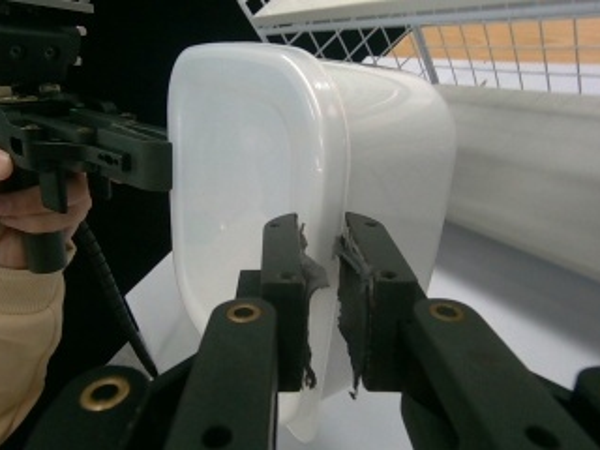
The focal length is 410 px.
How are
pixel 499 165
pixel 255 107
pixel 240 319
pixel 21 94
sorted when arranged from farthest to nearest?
1. pixel 499 165
2. pixel 21 94
3. pixel 255 107
4. pixel 240 319

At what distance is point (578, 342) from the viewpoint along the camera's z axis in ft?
0.83

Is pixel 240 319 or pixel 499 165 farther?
pixel 499 165

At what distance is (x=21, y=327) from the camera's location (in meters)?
0.27

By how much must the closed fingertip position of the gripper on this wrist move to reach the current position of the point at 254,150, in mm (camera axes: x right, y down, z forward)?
(-21, -35, 32)

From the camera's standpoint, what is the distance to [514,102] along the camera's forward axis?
1.296ft

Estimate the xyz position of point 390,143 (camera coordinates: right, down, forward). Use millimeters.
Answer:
(28, -25, 128)

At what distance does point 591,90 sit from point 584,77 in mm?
23

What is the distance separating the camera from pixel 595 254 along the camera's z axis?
0.27m

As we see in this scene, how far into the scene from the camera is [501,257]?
12.32 inches

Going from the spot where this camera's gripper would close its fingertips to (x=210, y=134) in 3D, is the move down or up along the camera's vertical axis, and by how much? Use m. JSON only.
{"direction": "up", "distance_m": 0.047}

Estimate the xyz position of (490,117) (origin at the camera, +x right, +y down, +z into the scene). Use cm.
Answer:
(18.3, -10.4, 39.8)

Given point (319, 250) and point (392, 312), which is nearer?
point (392, 312)

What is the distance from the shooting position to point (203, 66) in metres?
0.17

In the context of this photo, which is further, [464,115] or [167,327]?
[167,327]

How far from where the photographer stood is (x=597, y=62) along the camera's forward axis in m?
0.39

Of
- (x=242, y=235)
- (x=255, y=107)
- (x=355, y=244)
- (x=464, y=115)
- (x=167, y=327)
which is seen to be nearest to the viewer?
(x=355, y=244)

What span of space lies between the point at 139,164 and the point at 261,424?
0.18 meters

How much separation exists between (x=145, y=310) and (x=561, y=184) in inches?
18.27

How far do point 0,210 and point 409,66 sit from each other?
1.685ft

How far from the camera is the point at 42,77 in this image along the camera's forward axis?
21.5 centimetres

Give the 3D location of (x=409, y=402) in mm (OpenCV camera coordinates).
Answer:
(19, 31, 72)

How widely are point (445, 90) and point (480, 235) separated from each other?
0.21 m

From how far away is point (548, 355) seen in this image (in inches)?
10.08

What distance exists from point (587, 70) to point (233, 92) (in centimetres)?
39.0

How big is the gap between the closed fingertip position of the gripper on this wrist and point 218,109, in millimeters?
83

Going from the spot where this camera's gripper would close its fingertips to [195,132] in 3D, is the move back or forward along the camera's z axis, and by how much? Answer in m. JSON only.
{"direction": "forward", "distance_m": 0.071}
